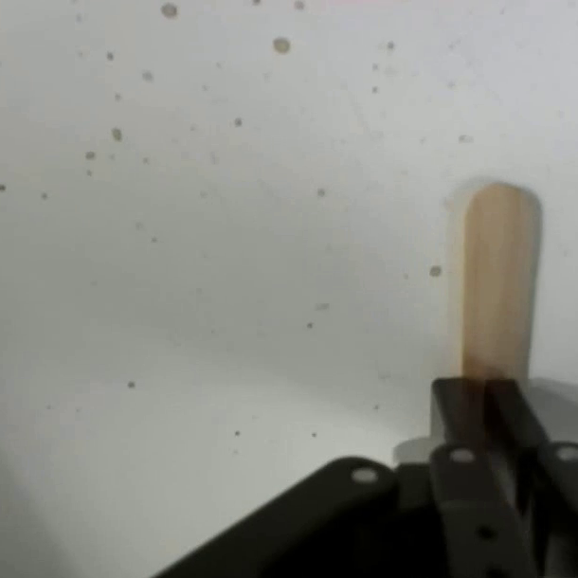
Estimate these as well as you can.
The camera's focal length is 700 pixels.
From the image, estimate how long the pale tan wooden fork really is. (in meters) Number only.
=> 0.046
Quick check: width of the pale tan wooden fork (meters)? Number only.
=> 0.017
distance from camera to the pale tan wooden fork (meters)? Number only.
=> 0.157
